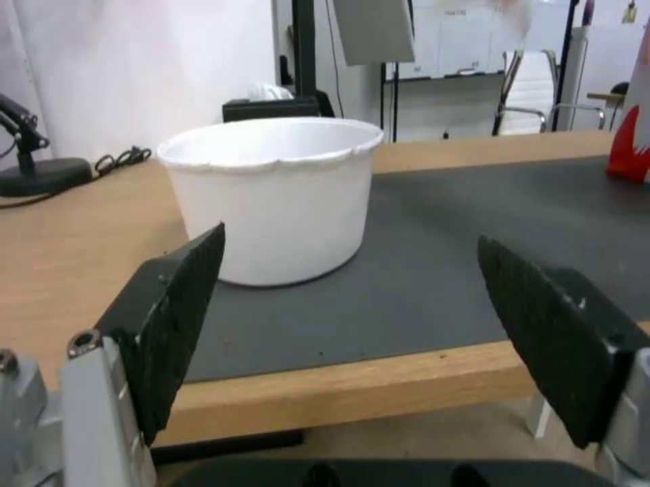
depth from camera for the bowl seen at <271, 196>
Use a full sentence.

The z-distance from the camera to the bowl seen at <271, 196> is 260 mm.

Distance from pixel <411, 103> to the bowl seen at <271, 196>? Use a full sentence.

The distance of the bowl seen at <271, 196> from pixel <411, 103> is about 3081 mm.

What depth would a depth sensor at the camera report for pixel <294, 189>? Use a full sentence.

The depth at pixel <294, 189> is 261 mm.

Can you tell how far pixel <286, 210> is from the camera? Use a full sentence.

The z-distance from the camera to pixel <286, 210> is 267 mm.

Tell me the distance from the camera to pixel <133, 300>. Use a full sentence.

The camera is separated from pixel <133, 300> by 86 mm.

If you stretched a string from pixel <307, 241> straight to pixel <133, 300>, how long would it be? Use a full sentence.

The actual distance between pixel <307, 241> and pixel <133, 300> is close to 202 mm.

